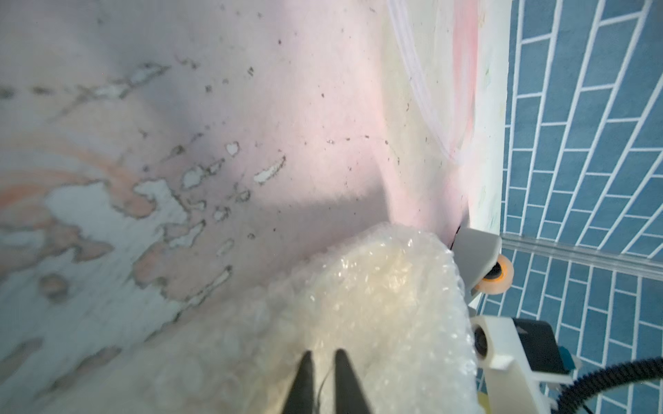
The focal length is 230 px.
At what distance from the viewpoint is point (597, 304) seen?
1.972 ft

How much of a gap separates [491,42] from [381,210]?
0.909 ft

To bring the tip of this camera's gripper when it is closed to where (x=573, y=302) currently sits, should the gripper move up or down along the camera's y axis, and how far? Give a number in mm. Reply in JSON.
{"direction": "down", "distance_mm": 172}

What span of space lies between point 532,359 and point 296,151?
0.185 m

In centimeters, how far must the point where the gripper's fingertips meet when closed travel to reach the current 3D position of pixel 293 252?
3.9

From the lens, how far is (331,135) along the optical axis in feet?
0.355

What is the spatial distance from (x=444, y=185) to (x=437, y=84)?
0.316ft

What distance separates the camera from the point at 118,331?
0.213 ft

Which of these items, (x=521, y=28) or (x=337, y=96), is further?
(x=521, y=28)

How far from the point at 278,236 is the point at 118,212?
51 mm

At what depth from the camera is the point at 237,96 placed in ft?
0.248

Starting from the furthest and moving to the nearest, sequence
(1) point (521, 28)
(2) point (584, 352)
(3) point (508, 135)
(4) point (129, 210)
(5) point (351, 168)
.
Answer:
(2) point (584, 352), (3) point (508, 135), (1) point (521, 28), (5) point (351, 168), (4) point (129, 210)

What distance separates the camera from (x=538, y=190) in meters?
0.571

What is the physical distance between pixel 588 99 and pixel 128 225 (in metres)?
0.616

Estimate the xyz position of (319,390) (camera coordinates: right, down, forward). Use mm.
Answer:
(-3, 65, 91)

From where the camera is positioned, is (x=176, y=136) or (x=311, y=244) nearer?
(x=176, y=136)

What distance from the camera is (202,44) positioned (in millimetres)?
66

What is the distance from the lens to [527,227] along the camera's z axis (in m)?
0.692

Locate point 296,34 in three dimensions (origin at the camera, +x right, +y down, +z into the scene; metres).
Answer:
(-0.011, -0.062, 0.086)

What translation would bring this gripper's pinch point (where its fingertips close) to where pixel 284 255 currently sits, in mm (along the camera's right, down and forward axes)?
(-19, -33, 6)

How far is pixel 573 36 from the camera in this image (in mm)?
337

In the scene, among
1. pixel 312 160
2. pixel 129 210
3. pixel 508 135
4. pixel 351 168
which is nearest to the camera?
pixel 129 210

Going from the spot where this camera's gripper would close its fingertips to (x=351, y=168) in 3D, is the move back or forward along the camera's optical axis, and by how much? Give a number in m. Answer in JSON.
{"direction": "forward", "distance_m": 0.028}

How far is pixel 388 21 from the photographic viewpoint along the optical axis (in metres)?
0.122

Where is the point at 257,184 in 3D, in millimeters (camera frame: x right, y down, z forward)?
(-26, -10, 87)

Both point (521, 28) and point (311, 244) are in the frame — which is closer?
point (311, 244)

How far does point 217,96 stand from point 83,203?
4.3 cm
